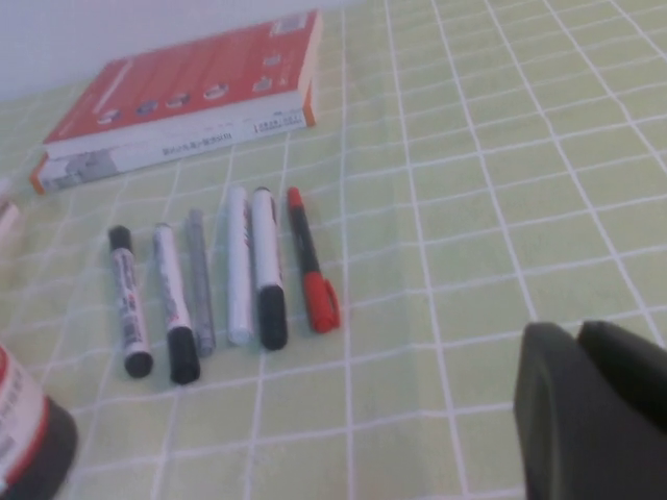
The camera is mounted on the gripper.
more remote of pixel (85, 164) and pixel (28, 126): pixel (28, 126)
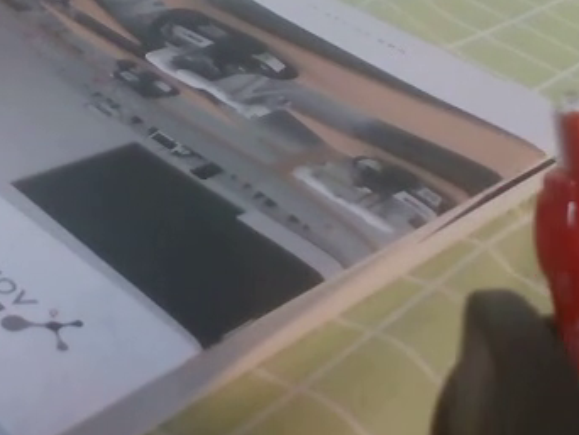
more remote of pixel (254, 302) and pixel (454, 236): pixel (454, 236)
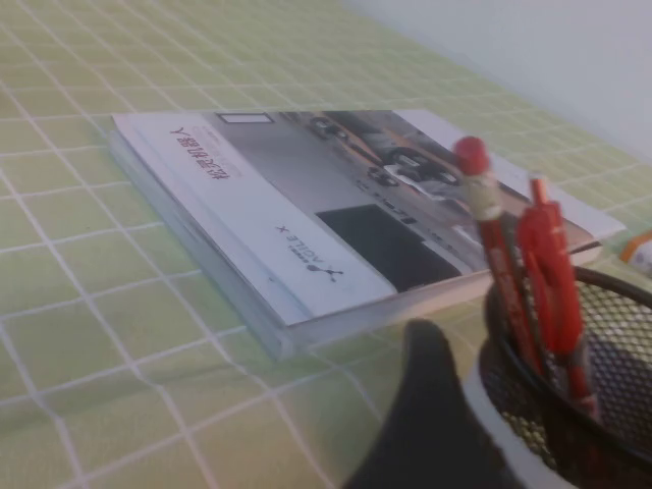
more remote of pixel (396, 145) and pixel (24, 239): pixel (396, 145)
